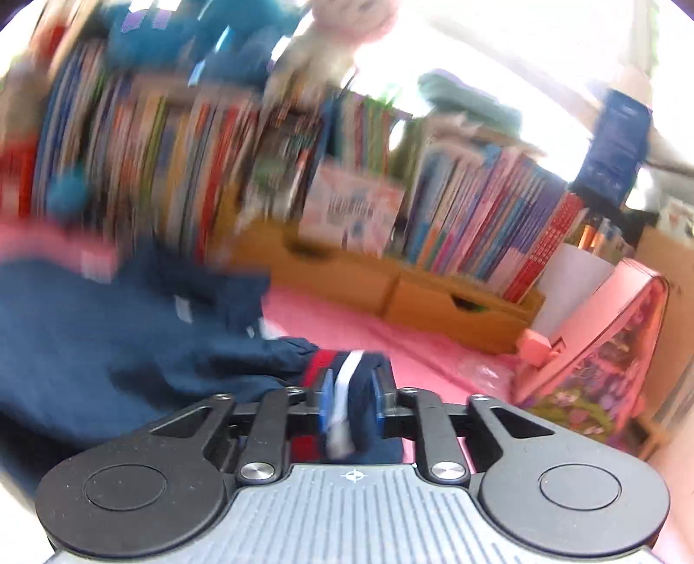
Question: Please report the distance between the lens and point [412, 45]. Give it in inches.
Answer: 17.4 in.

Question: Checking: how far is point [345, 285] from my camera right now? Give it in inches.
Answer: 16.6 in.

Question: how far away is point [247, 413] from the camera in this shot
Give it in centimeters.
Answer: 8.3 cm.

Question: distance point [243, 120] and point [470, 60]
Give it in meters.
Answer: 0.434 m.

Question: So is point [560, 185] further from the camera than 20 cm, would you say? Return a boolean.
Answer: True

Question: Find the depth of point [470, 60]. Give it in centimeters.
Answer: 46.2 cm.

